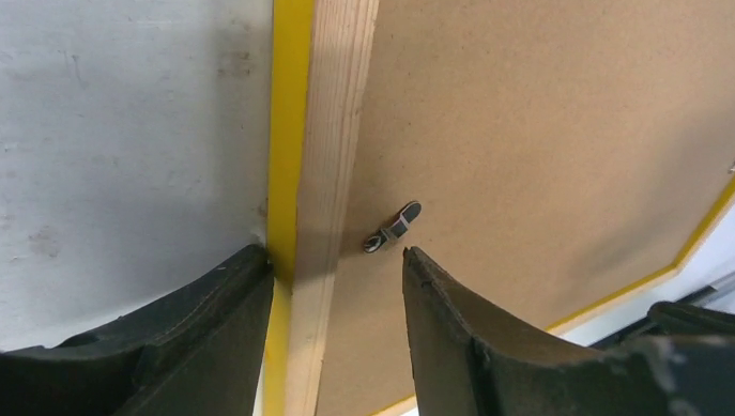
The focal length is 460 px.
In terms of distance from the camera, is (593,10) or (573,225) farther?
(573,225)

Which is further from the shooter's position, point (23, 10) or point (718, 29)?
point (718, 29)

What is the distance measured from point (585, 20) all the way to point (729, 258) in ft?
1.695

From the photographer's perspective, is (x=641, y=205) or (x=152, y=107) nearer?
(x=152, y=107)

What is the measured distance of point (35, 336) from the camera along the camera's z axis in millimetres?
124

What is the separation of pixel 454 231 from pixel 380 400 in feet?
0.347

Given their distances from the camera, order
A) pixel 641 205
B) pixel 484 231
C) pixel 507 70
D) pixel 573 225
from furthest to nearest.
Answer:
1. pixel 641 205
2. pixel 573 225
3. pixel 484 231
4. pixel 507 70

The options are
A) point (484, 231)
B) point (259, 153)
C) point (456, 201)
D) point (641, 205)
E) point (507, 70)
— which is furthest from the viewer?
point (641, 205)

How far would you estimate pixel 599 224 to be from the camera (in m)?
0.258

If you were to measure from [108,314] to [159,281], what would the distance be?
0.017 m

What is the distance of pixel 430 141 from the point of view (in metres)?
0.146

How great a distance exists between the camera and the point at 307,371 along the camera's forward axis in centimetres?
17.8

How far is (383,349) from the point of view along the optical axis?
20.7 centimetres

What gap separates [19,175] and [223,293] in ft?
0.170

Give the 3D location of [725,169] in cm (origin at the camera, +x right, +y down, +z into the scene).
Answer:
(24.5, -2.6, 32.3)

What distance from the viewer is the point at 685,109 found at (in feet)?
0.775

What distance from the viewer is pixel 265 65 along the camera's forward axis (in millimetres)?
113

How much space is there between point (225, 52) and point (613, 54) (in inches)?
5.72

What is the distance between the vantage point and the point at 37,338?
0.125m

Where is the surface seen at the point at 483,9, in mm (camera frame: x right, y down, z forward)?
(32, -55, 128)

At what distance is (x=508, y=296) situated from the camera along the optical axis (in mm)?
245

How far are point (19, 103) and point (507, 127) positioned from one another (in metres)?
0.142

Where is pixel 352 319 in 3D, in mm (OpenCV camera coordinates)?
(-6, 43, 179)
